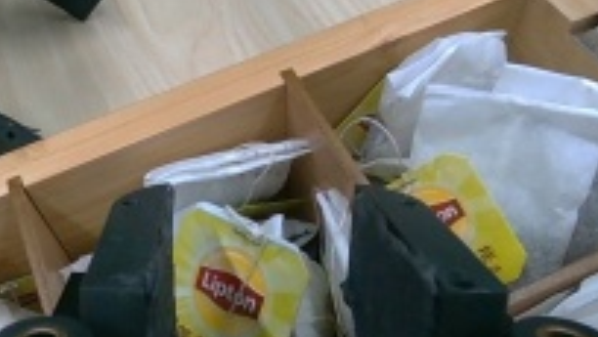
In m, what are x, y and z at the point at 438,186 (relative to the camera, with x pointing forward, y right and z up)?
(0.150, 0.031, -0.004)

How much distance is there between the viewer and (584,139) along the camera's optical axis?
0.149 m

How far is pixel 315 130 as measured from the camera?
15.1 centimetres

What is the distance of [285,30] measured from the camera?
0.270 m

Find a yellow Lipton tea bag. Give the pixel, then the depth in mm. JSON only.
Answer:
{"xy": [233, 300], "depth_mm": 112}

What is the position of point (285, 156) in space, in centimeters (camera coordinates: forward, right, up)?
(15.4, -0.4, 0.3)

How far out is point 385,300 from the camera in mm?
85

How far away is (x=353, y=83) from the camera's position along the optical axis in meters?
0.167

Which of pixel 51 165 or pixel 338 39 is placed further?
pixel 338 39

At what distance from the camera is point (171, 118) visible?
0.150 meters

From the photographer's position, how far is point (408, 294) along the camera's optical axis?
0.078 meters

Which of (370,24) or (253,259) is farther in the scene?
(370,24)

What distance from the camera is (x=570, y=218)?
0.150m

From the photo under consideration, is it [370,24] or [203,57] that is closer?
[370,24]

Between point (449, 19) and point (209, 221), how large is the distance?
0.087 m

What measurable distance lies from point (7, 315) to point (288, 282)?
0.254 feet

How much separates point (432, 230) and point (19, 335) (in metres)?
0.052

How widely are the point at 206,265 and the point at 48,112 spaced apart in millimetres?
161
